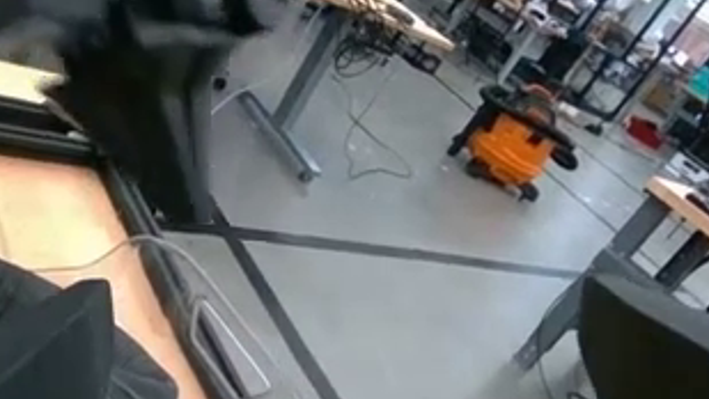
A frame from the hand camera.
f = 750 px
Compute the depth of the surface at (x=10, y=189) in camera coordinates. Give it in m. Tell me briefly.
Close to 0.58 m.
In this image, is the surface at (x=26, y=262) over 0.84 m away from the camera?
No.
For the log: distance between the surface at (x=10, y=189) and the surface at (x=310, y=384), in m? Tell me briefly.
Estimated: 1.51 m.
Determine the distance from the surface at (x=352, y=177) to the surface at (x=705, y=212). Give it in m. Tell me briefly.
Just about 1.44 m.
